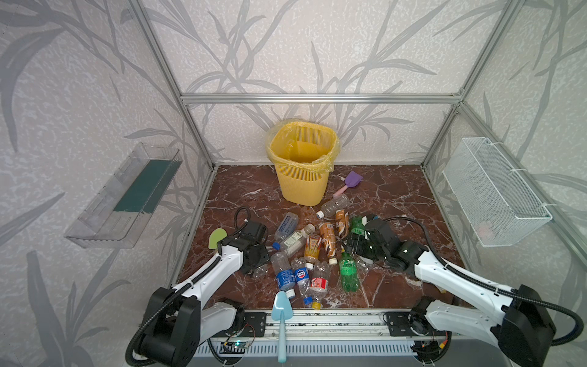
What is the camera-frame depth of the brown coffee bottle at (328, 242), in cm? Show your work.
Edges: (327, 221), (329, 264)
Actual size ≈ 16.4 cm
Size in pixels = √((329 − 327)² + (264 − 221)²) = 43 px
Focal length ≈ 230 px
Depth = focal length × actual size ÷ size in pixels = 230 × 16.4 ÷ 43 = 87.7 cm
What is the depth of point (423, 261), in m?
0.549
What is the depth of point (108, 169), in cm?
64.4
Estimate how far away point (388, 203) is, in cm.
108.2
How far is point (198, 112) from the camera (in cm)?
103.6
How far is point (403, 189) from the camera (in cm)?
113.8
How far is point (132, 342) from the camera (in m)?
0.375
